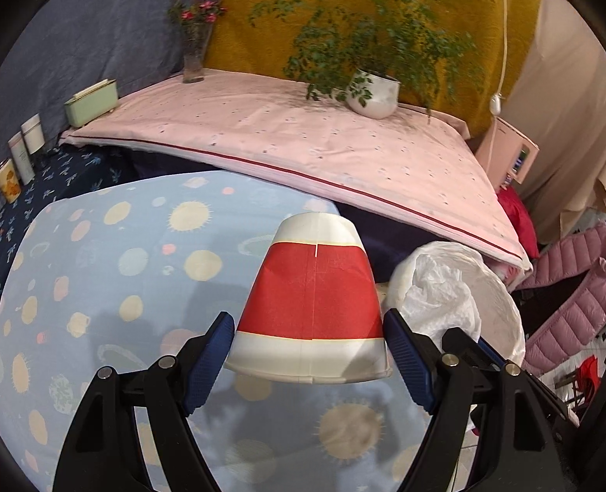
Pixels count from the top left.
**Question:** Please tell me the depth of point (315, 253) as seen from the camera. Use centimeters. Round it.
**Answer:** 12 cm

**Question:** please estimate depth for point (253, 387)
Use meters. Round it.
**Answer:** 0.19 m

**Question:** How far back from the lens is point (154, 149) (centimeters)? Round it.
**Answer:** 40 cm

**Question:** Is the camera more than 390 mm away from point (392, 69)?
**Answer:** Yes

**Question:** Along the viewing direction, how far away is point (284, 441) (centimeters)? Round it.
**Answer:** 16 cm

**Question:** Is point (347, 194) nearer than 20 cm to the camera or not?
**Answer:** No

